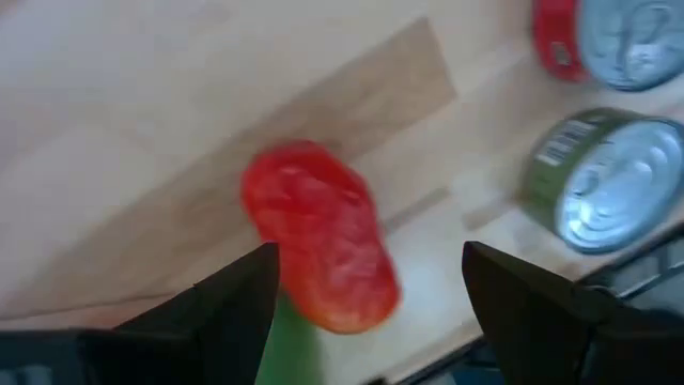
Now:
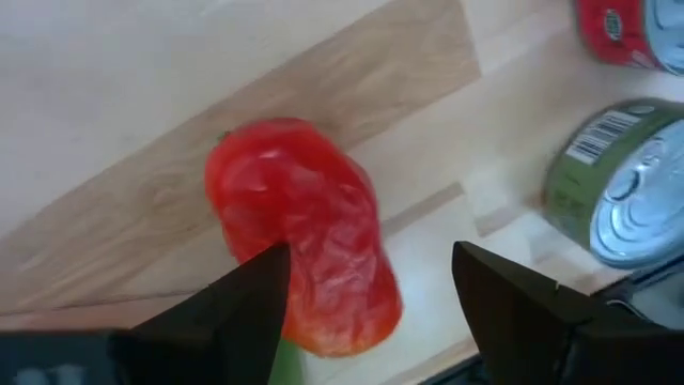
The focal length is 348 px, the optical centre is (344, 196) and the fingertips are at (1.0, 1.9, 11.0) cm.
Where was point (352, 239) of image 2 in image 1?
[356, 234]
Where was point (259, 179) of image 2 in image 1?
[281, 189]
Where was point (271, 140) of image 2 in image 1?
[289, 159]
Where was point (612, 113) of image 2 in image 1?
[572, 122]
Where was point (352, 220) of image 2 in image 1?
[355, 220]
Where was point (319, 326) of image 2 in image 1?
[332, 307]
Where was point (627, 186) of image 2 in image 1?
[588, 184]
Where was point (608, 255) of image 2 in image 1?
[581, 243]
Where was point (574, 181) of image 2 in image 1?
[544, 180]
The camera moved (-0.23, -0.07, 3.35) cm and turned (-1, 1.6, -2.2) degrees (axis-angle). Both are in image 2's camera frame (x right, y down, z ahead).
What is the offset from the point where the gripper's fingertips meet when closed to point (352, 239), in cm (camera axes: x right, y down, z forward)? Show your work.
In image 1: (356, 234)
Lens distortion: small
With the camera's turn undone = (356, 234) rotated by (1, -1.6, 2.2) degrees = (345, 228)
Disparity in y = 228 - 239 = -11 px
Pixels from centre = 228 - 196 = 32 px
Depth = (focal length * move down - pixels from centre * move ahead) / disparity = (348 * (-0.07) - 32 * 3.35) / (-11) = (-24.36 - 107.2) / (-11) = -131.56 / (-11) = 12.0 cm
Right of the camera = (x - centre x) * depth / focal length = (352 - 344) * 12.0 / 348 = 0.3 cm
Down from the camera = (y - centre y) * depth / focal length = (239 - 196) * 12.0 / 348 = 1.5 cm
Offset = (right, down, depth) - fingertips = (0.3, 1.5, 12.0) - (1.0, 1.9, 11.0) = (-0.7, -0.4, 1.0) cm
Between the fingers? maybe
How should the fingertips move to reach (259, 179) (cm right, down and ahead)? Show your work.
In image 1: (281, 189)
Lens distortion: small, but the shift is too small to rely on once the turn is undone
Depth by eye: about 10.8 cm
Right of the camera = (x - centre x) * depth / focal length = (259 - 344) * 10.8 / 348 = -2.6 cm
Down from the camera = (y - centre y) * depth / focal length = (179 - 196) * 10.8 / 348 = -0.5 cm
Offset = (right, down, depth) - fingertips = (-2.6, -0.5, 10.8) - (1.0, 1.9, 11.0) = (-3.6, -2.4, -0.2) cm
Between the fingers? no
